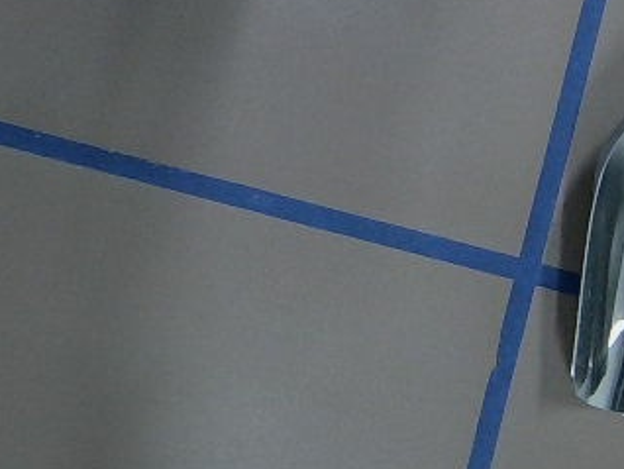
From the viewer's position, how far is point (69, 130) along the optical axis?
38.2cm

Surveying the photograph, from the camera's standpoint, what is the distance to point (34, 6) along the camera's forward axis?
0.38m

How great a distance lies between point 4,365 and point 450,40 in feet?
0.78

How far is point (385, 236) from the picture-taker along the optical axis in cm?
40.0

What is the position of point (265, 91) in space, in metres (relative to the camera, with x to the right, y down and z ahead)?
(-0.020, -0.062, 0.391)

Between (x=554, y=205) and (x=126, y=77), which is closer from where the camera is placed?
(x=126, y=77)

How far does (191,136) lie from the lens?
1.273 ft

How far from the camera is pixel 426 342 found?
1.326 ft

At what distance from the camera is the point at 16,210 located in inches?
14.97

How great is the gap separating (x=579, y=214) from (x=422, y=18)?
0.11 metres

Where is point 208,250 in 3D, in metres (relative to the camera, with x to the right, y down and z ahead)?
(-0.044, 0.007, 0.391)

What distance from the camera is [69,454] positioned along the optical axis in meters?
0.39

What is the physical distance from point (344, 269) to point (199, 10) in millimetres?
129

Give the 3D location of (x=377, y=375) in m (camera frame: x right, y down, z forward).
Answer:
(0.028, 0.060, 0.402)

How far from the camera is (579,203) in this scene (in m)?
0.41

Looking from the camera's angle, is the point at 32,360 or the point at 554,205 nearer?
the point at 32,360

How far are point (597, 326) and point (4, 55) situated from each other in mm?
275

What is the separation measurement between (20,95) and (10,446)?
14.9 centimetres

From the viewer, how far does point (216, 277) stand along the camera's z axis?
0.39m

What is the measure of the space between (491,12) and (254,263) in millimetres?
152
